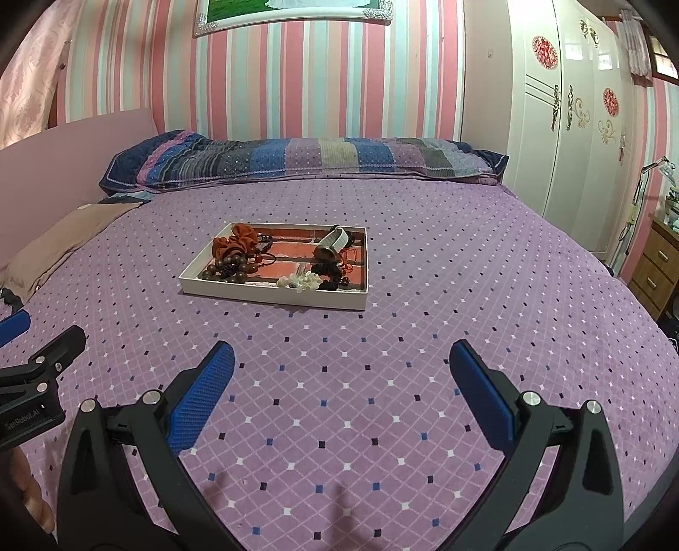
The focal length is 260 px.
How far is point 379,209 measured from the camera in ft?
2.496

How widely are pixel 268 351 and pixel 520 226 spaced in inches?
33.82

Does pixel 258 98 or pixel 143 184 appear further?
pixel 258 98

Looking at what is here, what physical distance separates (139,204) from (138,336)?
2.909 ft

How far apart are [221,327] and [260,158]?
3.124 ft

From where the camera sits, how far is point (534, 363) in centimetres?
28.5

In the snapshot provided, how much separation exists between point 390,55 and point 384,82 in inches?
8.62

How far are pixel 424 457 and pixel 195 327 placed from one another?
1.168 feet

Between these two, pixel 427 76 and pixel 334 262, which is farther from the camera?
pixel 427 76

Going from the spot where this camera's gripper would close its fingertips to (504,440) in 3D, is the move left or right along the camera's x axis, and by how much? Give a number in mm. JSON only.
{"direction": "right", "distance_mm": 49}

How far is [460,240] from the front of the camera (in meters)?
0.610

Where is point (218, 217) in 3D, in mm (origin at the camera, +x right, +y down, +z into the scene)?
(-366, -160, 729)

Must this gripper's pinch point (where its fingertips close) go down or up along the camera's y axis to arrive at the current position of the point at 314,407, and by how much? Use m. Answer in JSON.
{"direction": "down", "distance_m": 0.114}

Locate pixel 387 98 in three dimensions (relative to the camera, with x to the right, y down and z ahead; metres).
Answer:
(0.322, -1.138, 1.450)

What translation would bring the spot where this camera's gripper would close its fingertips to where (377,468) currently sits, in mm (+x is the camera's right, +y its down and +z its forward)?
(36, 154, 68)

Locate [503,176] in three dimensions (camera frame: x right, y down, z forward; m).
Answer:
(0.888, -0.508, 1.149)

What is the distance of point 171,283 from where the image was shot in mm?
448

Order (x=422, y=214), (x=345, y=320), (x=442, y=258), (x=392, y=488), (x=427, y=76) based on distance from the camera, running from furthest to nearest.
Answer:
1. (x=427, y=76)
2. (x=422, y=214)
3. (x=442, y=258)
4. (x=345, y=320)
5. (x=392, y=488)

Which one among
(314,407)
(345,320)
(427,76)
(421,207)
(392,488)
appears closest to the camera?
(392,488)

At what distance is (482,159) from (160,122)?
2.205 m

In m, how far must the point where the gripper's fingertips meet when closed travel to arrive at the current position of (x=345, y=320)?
0.260

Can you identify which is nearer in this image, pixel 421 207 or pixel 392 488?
pixel 392 488

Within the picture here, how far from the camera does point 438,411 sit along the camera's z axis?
0.249 m

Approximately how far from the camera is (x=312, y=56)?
127.4cm

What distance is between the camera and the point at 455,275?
0.485 m

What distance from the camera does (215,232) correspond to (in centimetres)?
64.4

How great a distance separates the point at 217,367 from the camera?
9.3 centimetres
